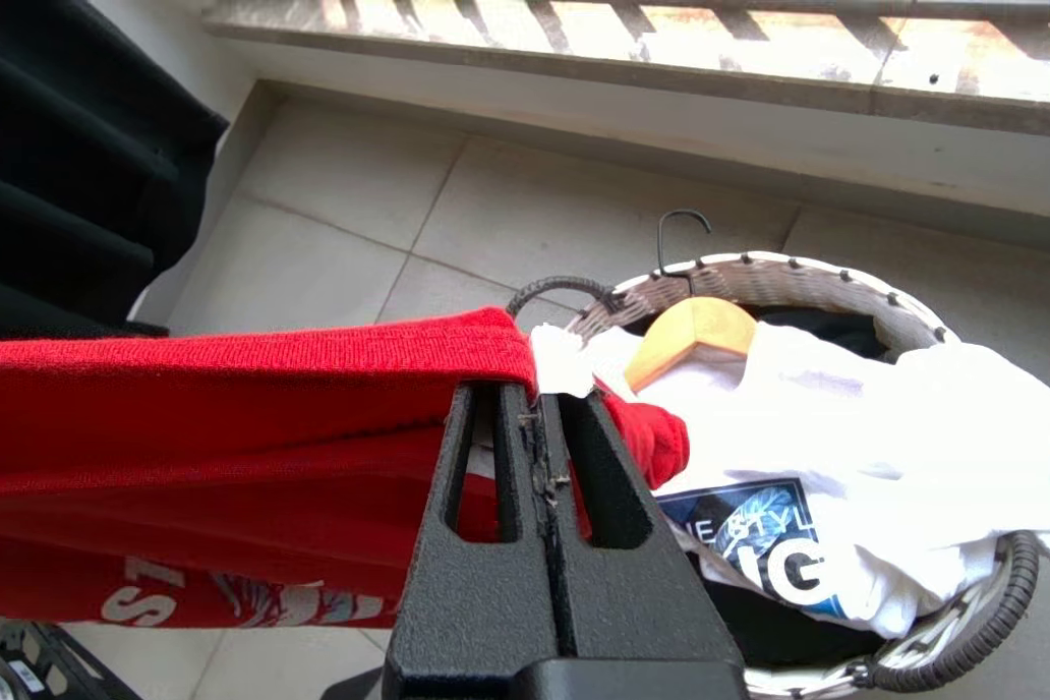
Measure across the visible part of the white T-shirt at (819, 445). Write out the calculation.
Physical size ≈ 20.0 cm
Endpoints: (803, 609), (830, 343)
Size in the image = √((830 − 803)² + (609 − 343)²) = 267 px
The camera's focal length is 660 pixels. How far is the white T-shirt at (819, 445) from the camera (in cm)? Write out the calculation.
Depth = focal length × physical size / size in the image = 660 × 20.0 / 267 = 49.4 cm
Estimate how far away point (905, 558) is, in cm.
42.1
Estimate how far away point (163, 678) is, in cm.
125.4
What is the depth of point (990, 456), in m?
0.418
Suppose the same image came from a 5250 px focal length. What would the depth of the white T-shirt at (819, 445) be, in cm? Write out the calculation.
Depth = focal length × physical size / size in the image = 5250 × 20.0 / 267 = 393.3 cm
